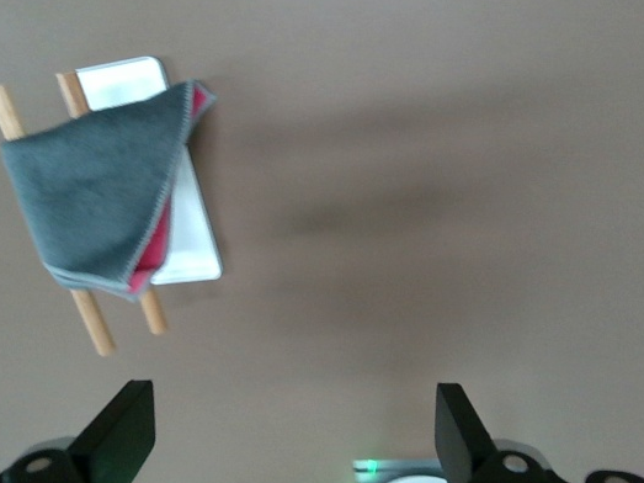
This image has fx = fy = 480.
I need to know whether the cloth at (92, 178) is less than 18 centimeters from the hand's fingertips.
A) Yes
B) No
B
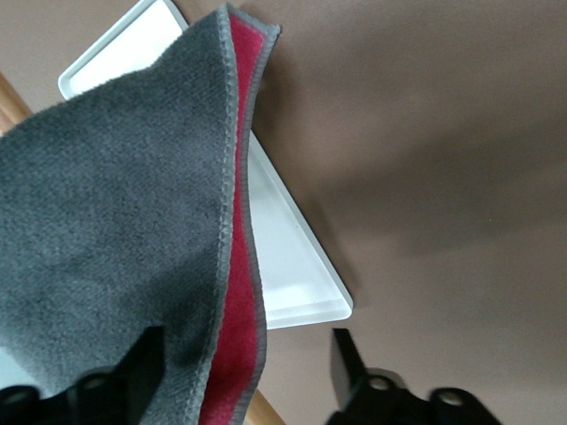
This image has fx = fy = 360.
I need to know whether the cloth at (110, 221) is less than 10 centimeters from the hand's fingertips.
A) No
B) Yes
B
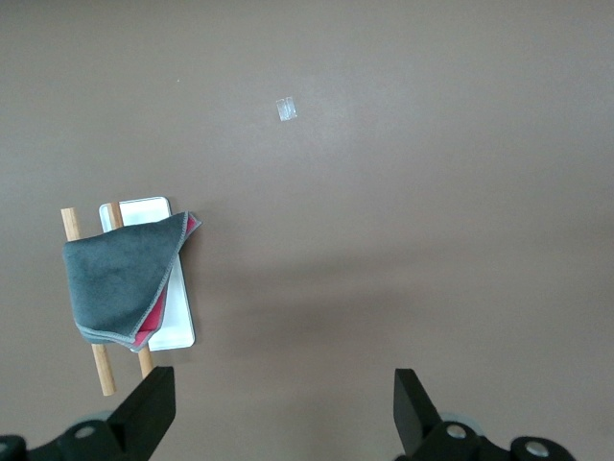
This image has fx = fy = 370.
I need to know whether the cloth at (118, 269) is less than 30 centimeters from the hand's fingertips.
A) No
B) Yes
A
